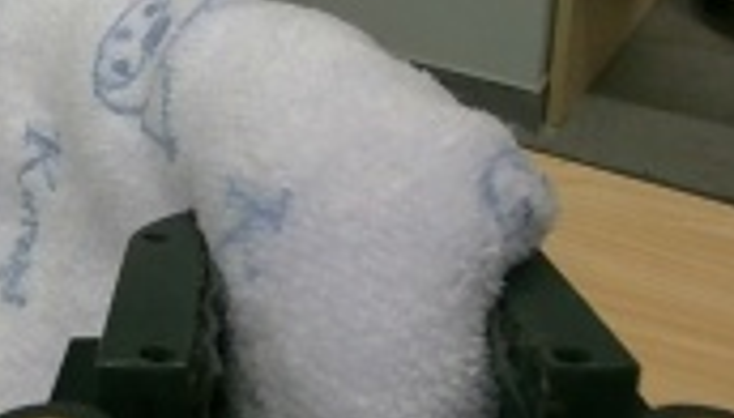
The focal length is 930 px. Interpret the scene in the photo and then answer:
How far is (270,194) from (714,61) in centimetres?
181.9

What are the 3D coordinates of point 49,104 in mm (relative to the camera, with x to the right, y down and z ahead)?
(-47, -15, 132)

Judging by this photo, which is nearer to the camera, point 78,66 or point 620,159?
point 78,66

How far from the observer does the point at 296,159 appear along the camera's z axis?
9.5 cm

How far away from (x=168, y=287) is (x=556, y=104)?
1.57 meters

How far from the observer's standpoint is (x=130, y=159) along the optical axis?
0.12 metres

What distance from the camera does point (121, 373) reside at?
7.2cm

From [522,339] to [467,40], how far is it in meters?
1.56

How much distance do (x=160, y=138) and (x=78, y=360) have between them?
0.04 metres

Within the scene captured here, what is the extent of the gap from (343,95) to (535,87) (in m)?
1.55

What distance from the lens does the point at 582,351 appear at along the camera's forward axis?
0.08 metres

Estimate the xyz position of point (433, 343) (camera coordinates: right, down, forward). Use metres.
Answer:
(0.006, 0.012, 0.087)

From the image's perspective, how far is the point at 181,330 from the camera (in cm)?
7.8

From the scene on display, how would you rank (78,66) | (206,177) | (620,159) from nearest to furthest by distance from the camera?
1. (206,177)
2. (78,66)
3. (620,159)

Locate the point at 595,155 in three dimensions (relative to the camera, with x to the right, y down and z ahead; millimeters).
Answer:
(360, -85, 1557)

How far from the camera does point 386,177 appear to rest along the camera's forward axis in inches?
3.61

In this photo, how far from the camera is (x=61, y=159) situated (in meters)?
0.13

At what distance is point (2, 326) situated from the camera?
0.12m

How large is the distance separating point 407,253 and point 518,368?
0.01 meters

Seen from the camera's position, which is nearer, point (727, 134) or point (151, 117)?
point (151, 117)

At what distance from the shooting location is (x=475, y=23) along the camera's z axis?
1577 millimetres

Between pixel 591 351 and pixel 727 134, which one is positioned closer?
pixel 591 351

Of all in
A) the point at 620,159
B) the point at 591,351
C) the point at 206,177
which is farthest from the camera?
the point at 620,159
